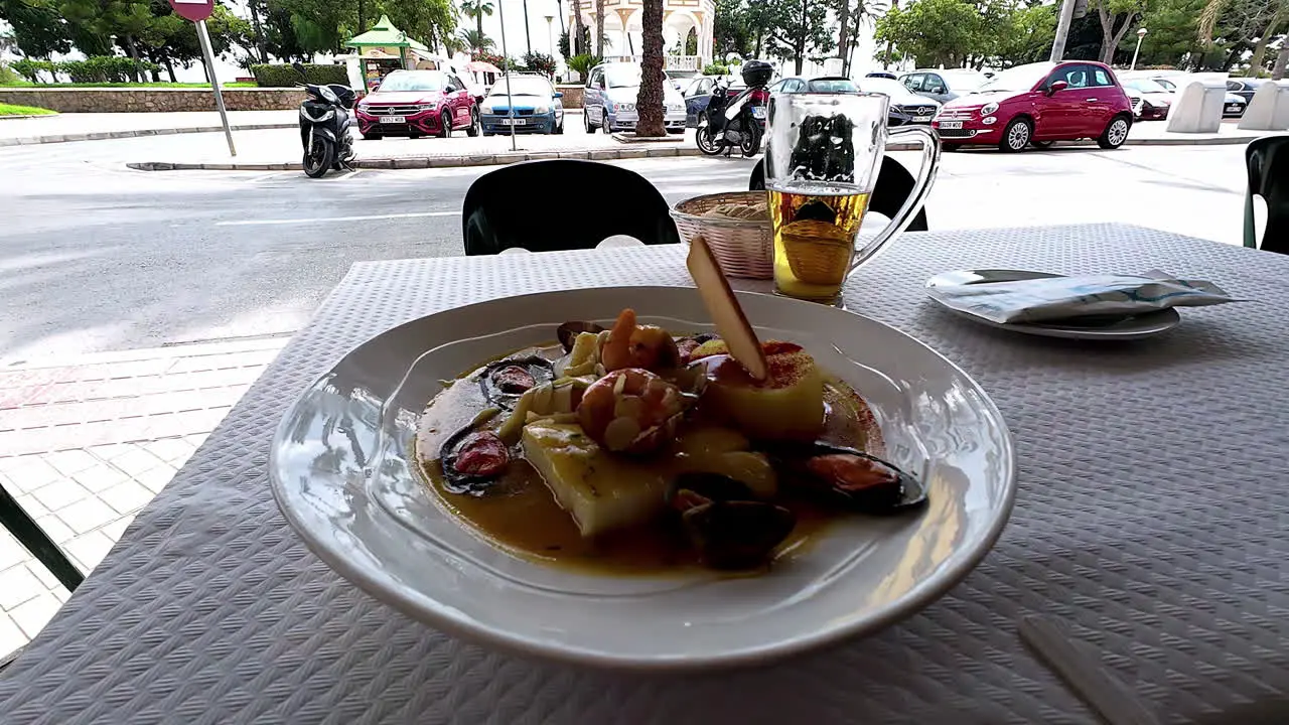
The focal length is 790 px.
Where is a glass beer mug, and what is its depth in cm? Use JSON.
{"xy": [833, 186], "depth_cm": 60.2}
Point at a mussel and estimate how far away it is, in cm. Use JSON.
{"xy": [848, 477], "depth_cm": 29.4}
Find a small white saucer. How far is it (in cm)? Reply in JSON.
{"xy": [1061, 326], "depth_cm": 50.3}
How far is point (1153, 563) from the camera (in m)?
0.305
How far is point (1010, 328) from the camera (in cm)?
50.8
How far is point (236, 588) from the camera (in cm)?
29.6
